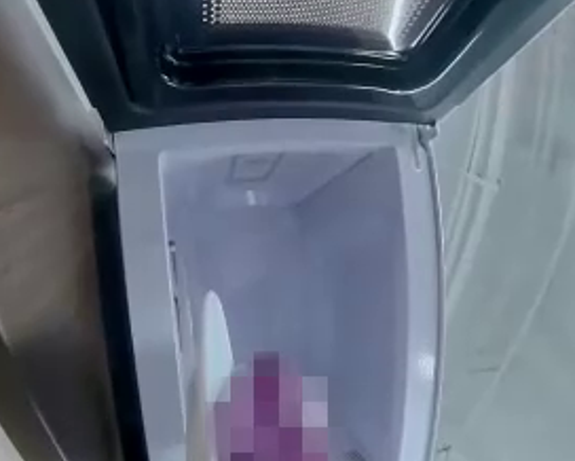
### What's the difference between how far the spot at (387, 66) is and how far the spot at (70, 280) is from the camera in cm? Number only.
5.2

### what depth is the spot at (96, 163) at
Use cm. Number only.
19.3

### What distance separates the spot at (22, 421) from the camera in cm? Number only.
8.4

### Tell me the distance from the viewpoint to the spot at (292, 282). Use cm. Number only.
48.2

### What depth would a depth sensor at the camera report for the spot at (400, 138) in cm? Number only.
25.2

### Can you estimate how far the spot at (292, 282) is from the spot at (22, 421) in cm? Number only.
41.4

### what depth is the spot at (106, 419) at
Use cm. Number only.
15.5

### Estimate the real-world distance between the spot at (400, 138) and the spot at (387, 66). Use cm. Number only.
7.0

